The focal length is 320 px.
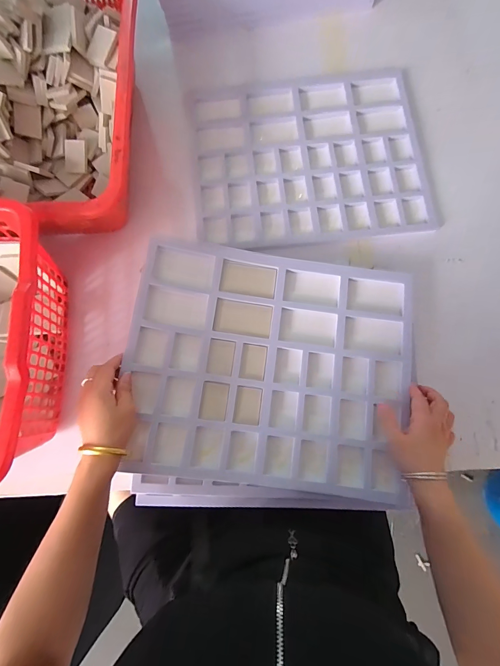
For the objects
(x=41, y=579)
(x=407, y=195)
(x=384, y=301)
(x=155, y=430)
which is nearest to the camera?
(x=41, y=579)

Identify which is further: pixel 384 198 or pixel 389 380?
pixel 384 198

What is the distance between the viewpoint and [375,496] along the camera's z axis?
444 mm

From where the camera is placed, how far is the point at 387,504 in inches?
17.59

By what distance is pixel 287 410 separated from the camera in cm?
47.3

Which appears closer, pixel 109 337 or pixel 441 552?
pixel 441 552

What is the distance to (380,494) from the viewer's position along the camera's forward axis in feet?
1.46

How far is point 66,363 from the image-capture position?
1.701 feet

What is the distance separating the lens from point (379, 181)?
582mm

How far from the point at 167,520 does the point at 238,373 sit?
0.860ft

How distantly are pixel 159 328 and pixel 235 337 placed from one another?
11.4 cm

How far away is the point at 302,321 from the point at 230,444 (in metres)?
0.22

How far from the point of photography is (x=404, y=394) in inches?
18.60

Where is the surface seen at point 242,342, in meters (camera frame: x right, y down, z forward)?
(-0.012, 0.015, 0.488)

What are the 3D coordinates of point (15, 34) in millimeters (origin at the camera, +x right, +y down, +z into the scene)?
(-347, -441, 469)

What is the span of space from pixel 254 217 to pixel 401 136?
1.054 ft

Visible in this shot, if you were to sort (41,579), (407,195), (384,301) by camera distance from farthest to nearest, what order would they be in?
(407,195) → (384,301) → (41,579)

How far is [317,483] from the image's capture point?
45.4cm

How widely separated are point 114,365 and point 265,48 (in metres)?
0.67

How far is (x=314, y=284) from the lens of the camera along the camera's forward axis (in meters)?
0.52

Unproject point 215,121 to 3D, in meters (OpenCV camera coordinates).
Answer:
(-0.066, -0.404, 0.605)

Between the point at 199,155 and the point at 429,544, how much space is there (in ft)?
2.29
